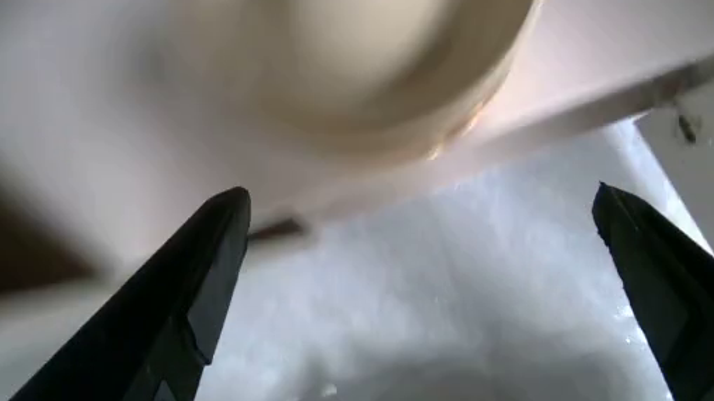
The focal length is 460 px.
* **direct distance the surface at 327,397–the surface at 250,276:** 8.9 in
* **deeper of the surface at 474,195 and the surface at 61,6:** the surface at 474,195
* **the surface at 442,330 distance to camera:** 26.1 in
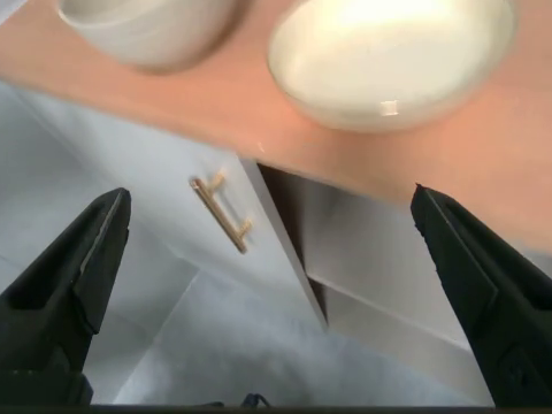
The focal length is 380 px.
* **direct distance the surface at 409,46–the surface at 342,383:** 31.7 in
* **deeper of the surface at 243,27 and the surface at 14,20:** the surface at 14,20
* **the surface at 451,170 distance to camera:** 8.1 in
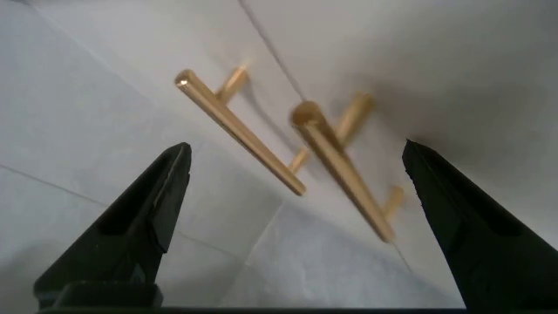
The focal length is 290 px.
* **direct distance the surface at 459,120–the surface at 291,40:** 3.1 in
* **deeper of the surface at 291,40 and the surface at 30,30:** the surface at 30,30
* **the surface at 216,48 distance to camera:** 6.9 in
